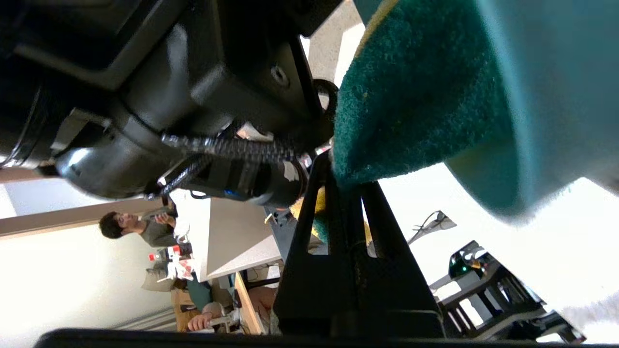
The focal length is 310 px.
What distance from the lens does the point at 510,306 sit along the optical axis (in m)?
0.831

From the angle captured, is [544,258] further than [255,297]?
No

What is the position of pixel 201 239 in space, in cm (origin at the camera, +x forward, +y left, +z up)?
(152.8, 53.3, -31.0)

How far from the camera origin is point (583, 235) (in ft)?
0.700

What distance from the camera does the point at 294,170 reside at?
20.74 inches

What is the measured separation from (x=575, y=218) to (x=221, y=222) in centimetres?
149.9

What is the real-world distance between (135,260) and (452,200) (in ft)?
12.362

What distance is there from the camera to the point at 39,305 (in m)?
2.886

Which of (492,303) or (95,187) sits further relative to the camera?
(492,303)

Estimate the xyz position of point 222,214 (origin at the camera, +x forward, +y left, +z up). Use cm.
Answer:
(156.3, 43.8, -19.2)

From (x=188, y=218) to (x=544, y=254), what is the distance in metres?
1.637

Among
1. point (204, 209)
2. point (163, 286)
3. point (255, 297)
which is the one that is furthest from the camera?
point (163, 286)

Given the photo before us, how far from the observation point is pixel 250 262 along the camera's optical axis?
172.9 centimetres

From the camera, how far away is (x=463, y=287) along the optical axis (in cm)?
94.0

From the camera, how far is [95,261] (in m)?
3.120

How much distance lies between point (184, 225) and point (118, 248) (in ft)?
6.856

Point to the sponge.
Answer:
(416, 96)

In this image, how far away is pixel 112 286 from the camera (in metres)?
3.241
